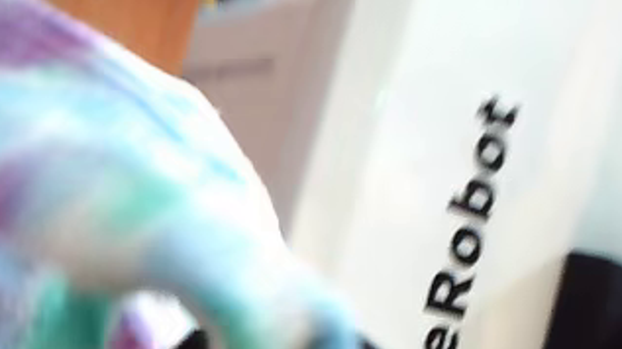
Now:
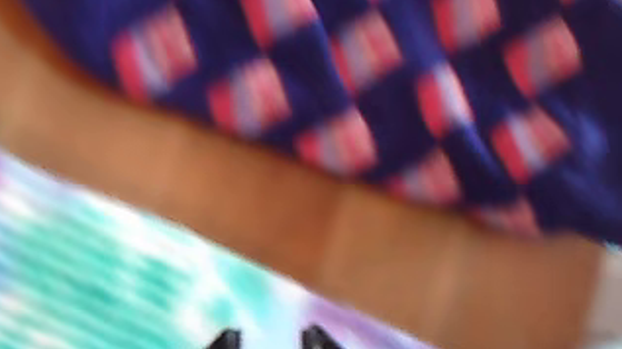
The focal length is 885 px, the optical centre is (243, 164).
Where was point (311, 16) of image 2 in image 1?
out of view
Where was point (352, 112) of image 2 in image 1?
out of view
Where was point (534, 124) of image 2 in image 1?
out of view
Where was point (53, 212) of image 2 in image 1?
out of view
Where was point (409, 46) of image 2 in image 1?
out of view
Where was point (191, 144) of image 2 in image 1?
out of view
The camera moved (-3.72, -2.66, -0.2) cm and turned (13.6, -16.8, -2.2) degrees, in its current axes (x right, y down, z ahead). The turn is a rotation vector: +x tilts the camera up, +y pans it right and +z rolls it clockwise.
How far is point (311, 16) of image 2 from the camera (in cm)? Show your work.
In image 1: out of view, so can't triangulate
Depth by eye ≈ 23.5 cm
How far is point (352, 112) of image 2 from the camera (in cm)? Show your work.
In image 1: out of view, so can't triangulate
Depth by eye ≈ 23.4 cm
